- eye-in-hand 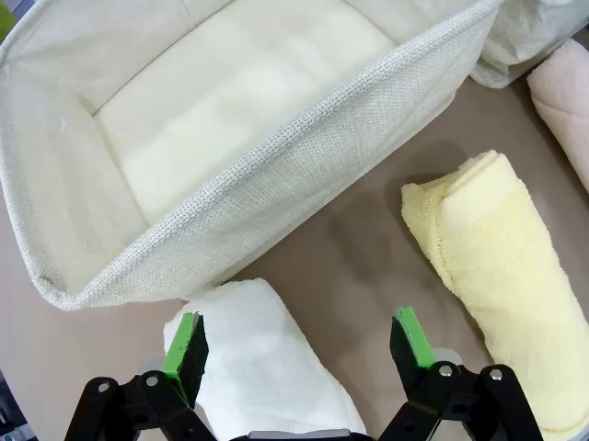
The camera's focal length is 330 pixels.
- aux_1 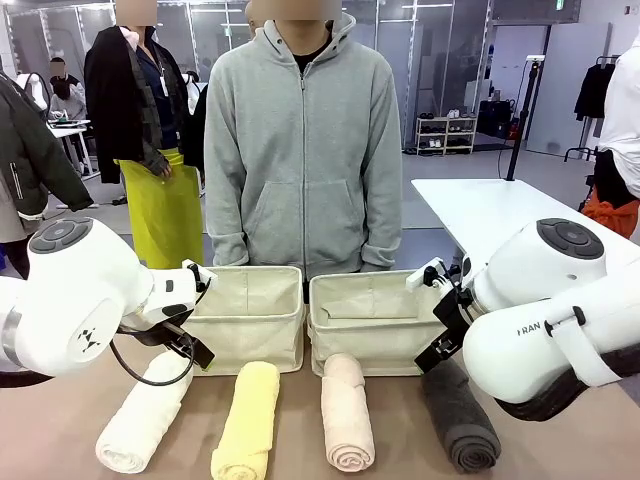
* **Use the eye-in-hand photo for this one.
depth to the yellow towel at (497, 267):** 6 inches
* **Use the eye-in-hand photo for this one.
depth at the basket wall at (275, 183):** 5 inches
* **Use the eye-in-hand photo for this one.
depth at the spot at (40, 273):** 5 inches
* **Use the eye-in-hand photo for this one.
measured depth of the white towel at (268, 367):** 7 inches
